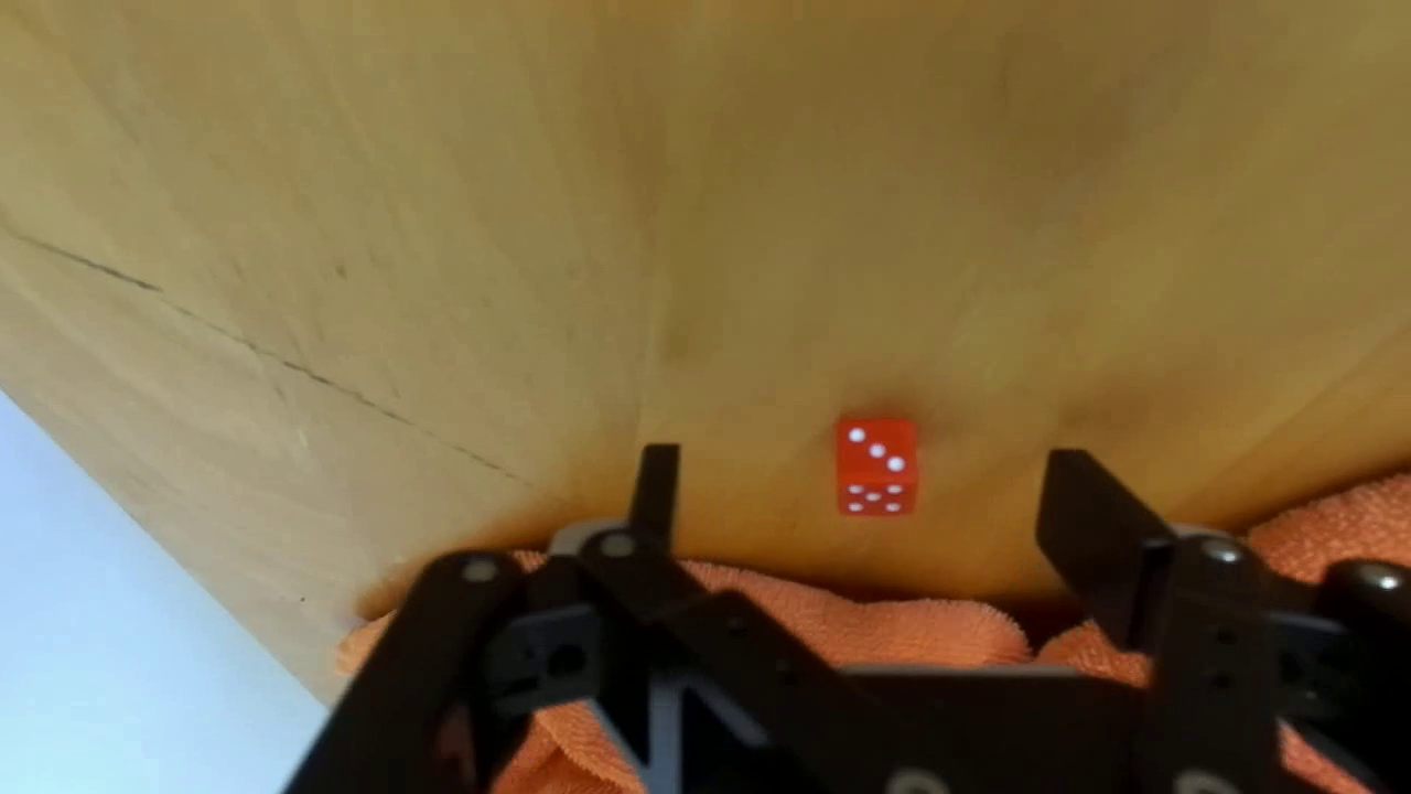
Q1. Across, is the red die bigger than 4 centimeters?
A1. no

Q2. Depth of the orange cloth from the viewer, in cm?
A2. approximately 22.0 centimeters

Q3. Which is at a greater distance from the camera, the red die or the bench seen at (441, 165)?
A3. the red die

